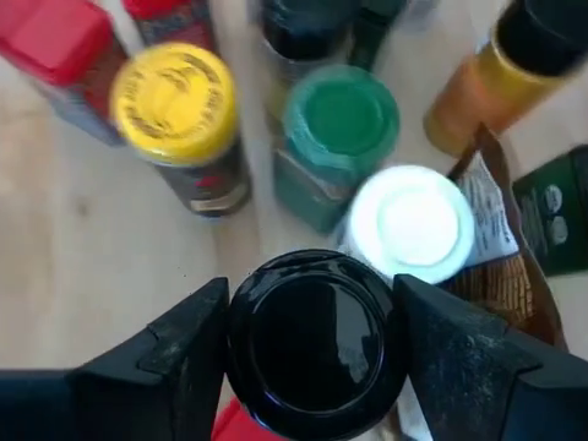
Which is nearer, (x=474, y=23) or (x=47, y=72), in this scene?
(x=47, y=72)

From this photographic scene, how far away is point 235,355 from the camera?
91 mm

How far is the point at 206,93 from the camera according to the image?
0.156 meters

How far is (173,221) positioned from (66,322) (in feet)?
0.295

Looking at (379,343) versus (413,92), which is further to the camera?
(413,92)

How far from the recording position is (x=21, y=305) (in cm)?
23.6

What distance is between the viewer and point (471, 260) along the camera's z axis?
171 mm

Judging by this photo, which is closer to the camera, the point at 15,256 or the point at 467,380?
the point at 467,380

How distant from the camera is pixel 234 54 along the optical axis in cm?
28.6

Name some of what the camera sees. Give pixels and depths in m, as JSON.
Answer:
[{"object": "white-lidded jar", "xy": [406, 226], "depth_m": 0.150}, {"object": "green-lidded jar", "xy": [339, 123], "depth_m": 0.157}, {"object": "yellow-lidded jar", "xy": [174, 104], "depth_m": 0.155}, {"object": "brown packet", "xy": [496, 239], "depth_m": 0.157}, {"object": "round black-lidded jar", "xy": [308, 343], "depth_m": 0.090}]

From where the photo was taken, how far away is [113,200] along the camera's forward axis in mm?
255

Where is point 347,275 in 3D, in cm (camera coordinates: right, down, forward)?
(1.3, 1.3, 9.6)

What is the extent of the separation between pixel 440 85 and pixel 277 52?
15.1cm

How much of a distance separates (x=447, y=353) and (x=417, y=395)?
20 mm

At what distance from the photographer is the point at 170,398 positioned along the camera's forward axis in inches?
2.38

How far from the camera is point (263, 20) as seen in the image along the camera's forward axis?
7.22 inches

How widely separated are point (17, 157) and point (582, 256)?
33.4cm

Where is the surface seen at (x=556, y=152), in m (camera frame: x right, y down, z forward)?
(0.179, -0.046, 0.279)
